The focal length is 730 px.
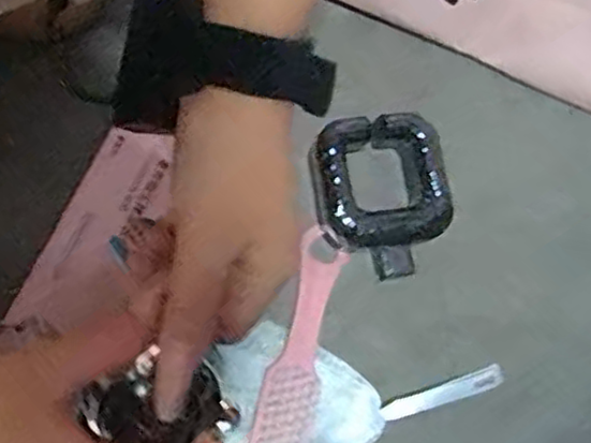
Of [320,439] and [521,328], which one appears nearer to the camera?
[320,439]

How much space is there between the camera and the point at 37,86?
0.406 m

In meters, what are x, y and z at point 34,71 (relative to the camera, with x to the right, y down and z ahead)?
(-0.150, -0.086, 0.402)

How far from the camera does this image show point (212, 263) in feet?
0.906

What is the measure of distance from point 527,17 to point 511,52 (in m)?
0.026

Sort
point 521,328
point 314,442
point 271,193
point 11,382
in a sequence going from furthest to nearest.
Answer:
1. point 521,328
2. point 314,442
3. point 271,193
4. point 11,382

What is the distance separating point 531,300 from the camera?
0.484 m

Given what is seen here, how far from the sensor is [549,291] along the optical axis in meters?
0.487

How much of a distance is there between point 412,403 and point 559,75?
231 millimetres

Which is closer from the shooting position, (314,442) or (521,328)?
(314,442)

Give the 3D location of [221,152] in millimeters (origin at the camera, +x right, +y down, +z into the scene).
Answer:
(-27, -25, 265)

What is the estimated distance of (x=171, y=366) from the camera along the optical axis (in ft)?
0.830

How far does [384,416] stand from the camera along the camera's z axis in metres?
0.443

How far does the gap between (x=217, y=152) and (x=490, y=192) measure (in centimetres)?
26.9

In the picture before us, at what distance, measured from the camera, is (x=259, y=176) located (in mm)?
266

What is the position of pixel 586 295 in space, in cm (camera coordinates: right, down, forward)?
(17.7, 4.5, 48.9)

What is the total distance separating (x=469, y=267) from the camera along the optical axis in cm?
48.3

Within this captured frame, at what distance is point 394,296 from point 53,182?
8.72 inches

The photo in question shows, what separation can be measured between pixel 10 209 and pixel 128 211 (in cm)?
7.0

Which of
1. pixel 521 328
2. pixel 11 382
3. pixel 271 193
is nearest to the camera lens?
pixel 11 382

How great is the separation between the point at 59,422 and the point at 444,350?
29.0 cm

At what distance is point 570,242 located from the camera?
0.493 meters
